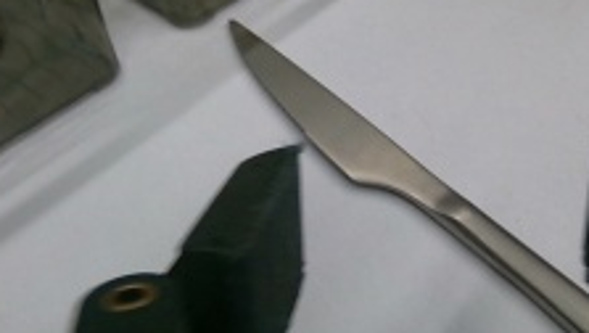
Question: distance camera the spot at x=14, y=51
[meters] Format: JSON
Answer: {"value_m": 0.190}

Question: How far apart, point to point, are the spot at x=141, y=51 and the spot at x=534, y=133? [meters] Format: JSON
Answer: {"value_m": 0.154}

Question: Need depth of the spot at x=508, y=128 from the camera. [meters] Format: JSON
Answer: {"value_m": 0.200}

Question: Give me the depth of the spot at x=141, y=51. [meters] Format: JSON
Answer: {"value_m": 0.235}

Question: The spot at x=534, y=133 is how far from the camera? [meters] Format: JSON
Answer: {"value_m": 0.198}

Question: Less than 0.47 m between the lens and the spot at x=204, y=133? Format: JSON
Answer: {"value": true}

Question: is the camera less than 0.3 m away from the spot at x=167, y=228
Format: JSON
Answer: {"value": true}

